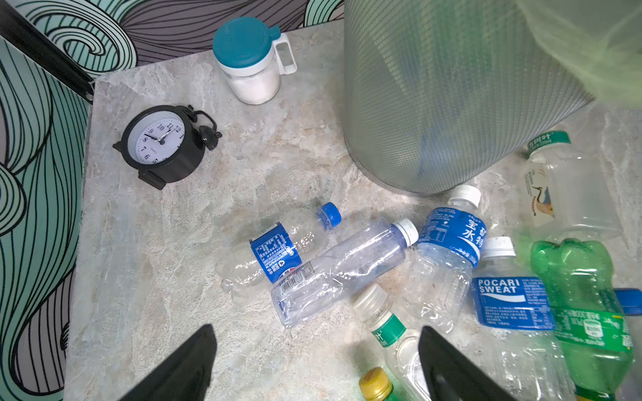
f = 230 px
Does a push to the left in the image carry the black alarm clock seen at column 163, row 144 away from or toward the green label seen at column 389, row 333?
away from

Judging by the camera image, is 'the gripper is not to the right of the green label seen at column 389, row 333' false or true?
true

